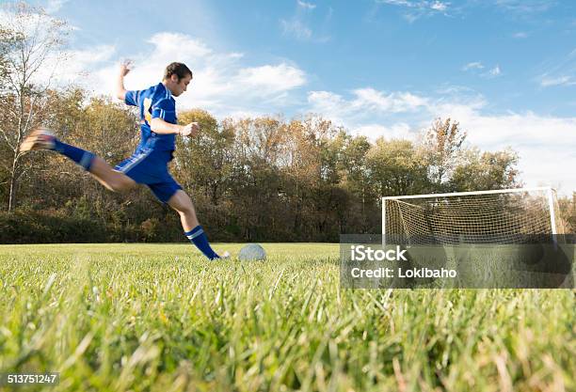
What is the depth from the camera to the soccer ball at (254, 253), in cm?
599.4
